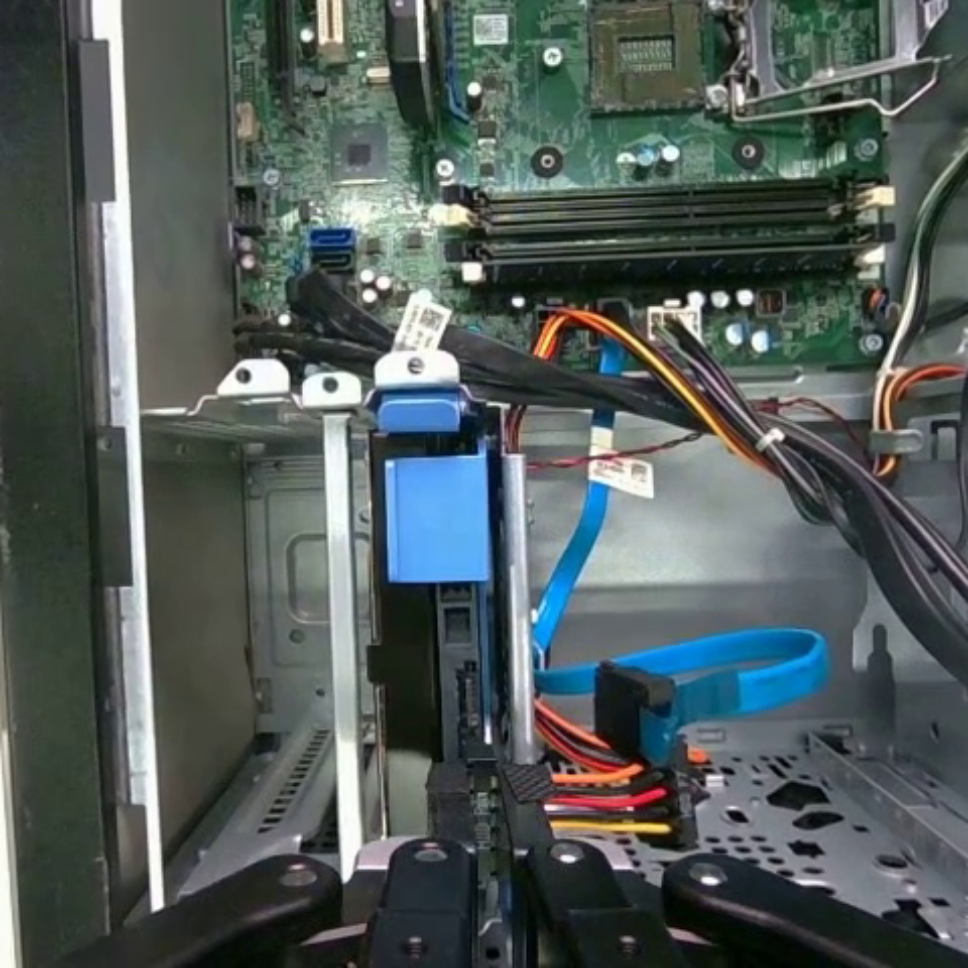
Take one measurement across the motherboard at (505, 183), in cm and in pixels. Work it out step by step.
Physical size ≈ 23.9 cm
Edges: (234, 183), (882, 183)
Size in the image = 882 - 234 = 648 px
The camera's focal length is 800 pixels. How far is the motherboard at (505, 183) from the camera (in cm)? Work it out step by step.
Distance = focal length * physical size / size in the image = 800 * 23.9 / 648 = 29.5 cm
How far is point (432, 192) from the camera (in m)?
0.305
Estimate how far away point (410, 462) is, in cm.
16.7
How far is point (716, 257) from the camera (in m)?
0.275
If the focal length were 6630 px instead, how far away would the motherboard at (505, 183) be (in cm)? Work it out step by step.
Distance = focal length * physical size / size in the image = 6630 * 23.9 / 648 = 244.5 cm
